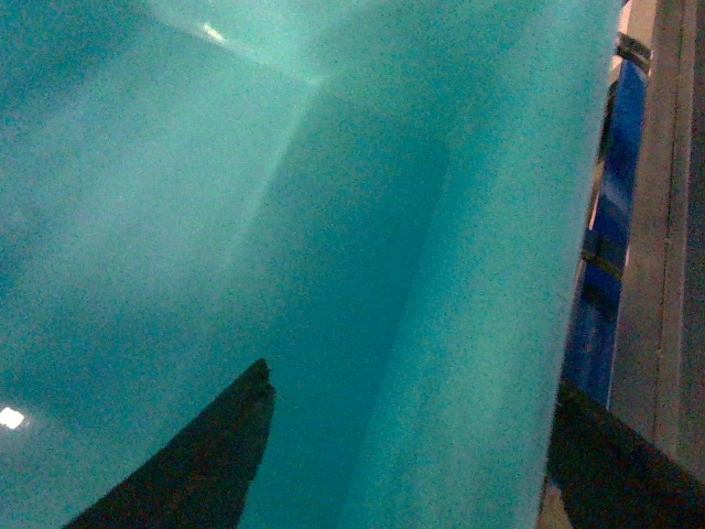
* **required lateral move for the turquoise bin at (334, 190):** Left.
* **the turquoise bin at (334, 190) along-axis distance ahead of gripper:** 10.3cm.
